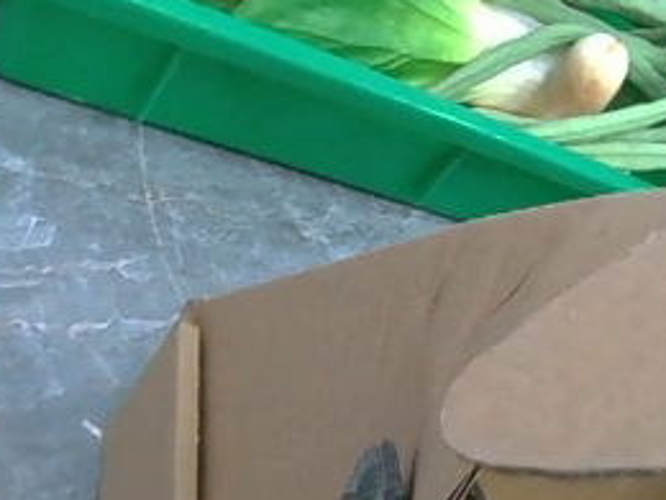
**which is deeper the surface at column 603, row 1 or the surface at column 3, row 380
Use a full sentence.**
Checking the surface at column 603, row 1 against the surface at column 3, row 380, the farther from the camera turns out to be the surface at column 603, row 1.

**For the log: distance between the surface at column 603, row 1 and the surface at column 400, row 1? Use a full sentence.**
As the crow flies, the surface at column 603, row 1 to the surface at column 400, row 1 is 11.2 cm.

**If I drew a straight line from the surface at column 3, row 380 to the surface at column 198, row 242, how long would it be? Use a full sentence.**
The surface at column 3, row 380 and the surface at column 198, row 242 are 9.5 cm apart.

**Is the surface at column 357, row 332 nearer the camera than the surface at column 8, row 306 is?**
Yep.

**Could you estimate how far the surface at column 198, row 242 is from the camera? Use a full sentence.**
The camera sees the surface at column 198, row 242 at a depth of 36.5 cm.

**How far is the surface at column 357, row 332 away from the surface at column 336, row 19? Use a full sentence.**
The surface at column 357, row 332 and the surface at column 336, row 19 sit about 22.1 cm from each other.

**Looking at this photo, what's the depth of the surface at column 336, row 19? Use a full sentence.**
Looking through the camera, the surface at column 336, row 19 is about 38.0 cm away.

